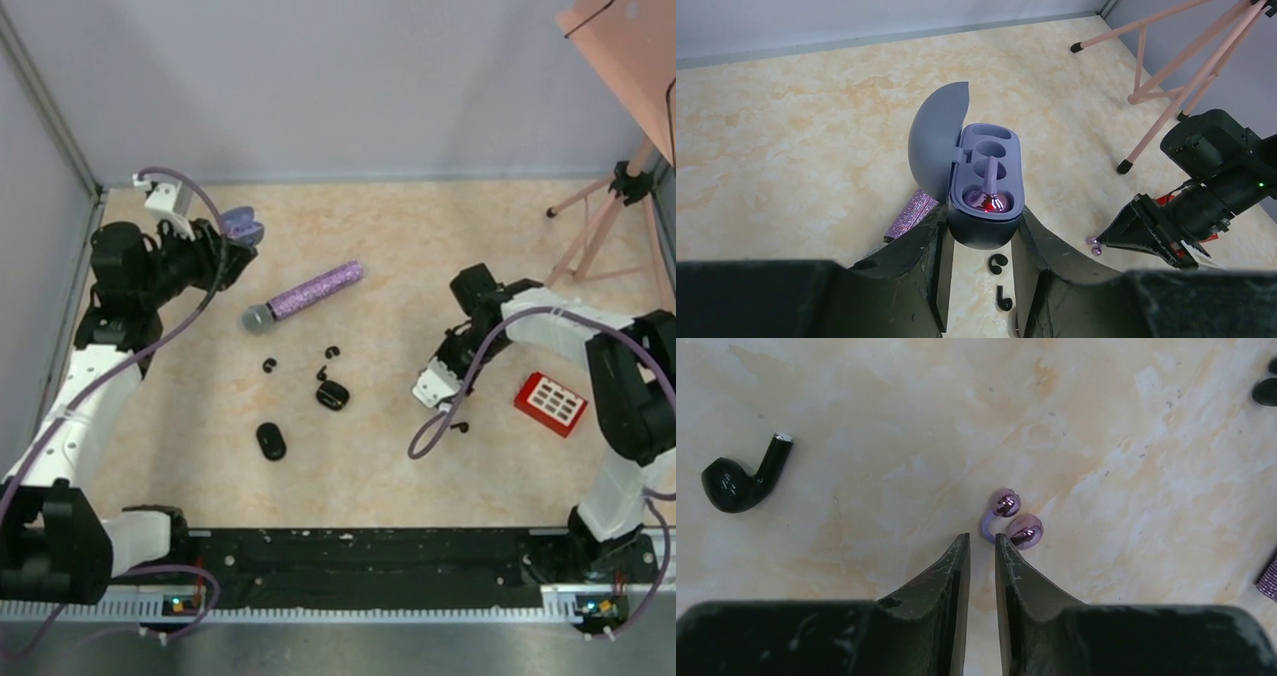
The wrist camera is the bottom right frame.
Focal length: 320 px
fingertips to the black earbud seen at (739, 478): 94mm
